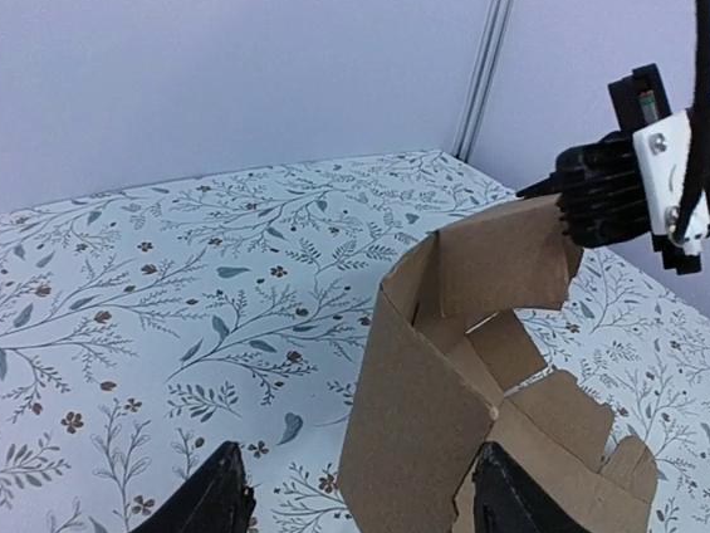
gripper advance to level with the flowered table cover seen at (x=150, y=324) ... 19.9cm
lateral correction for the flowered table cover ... left
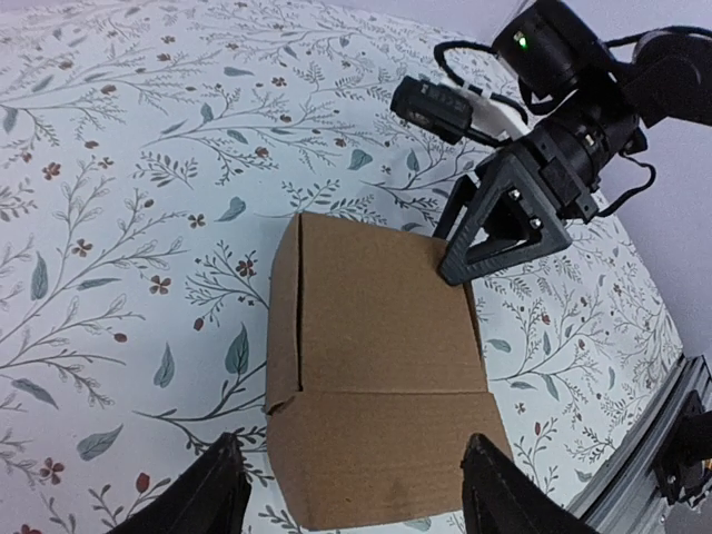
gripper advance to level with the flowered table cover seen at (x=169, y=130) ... 23.5cm
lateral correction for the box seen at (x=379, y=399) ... right
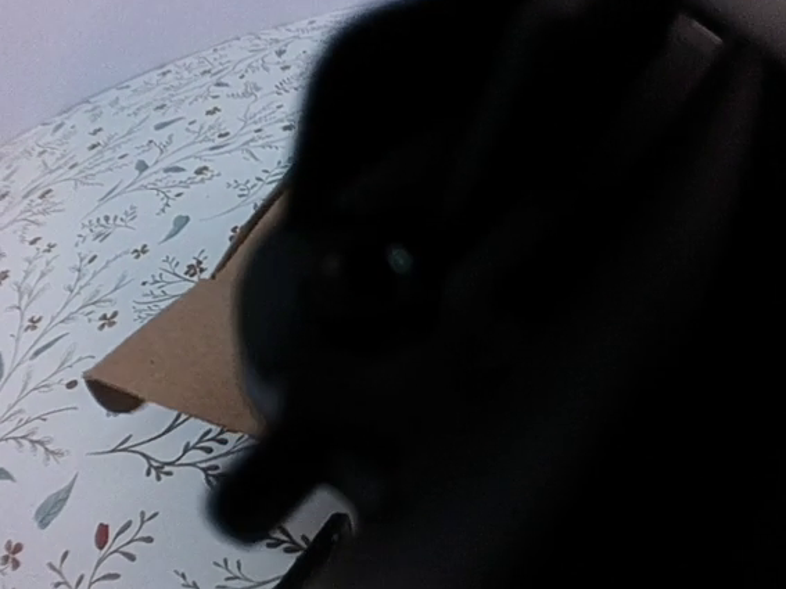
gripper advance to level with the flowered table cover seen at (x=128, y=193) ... 23.6cm
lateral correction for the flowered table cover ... left
